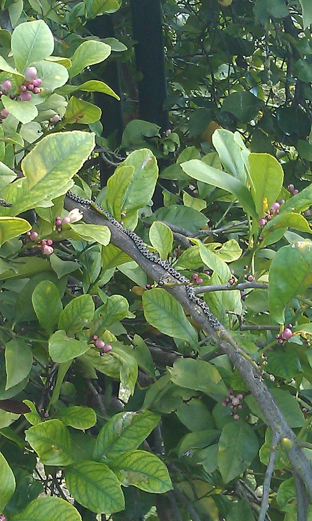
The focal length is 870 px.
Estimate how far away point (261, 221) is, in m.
0.864
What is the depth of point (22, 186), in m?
0.750
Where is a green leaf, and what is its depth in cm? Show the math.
Position in the image: (220, 182)
Opposite edges: (187, 161), (253, 204)
Size in pixels = sqrt((253 - 187)**2 + (204 - 161)**2) = 79 px
Real size ~ 8.0 cm
Distance from the camera = focal length * real size / size in pixels = 870 * 8.0 / 79 = 88.1 cm
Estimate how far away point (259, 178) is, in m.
0.841
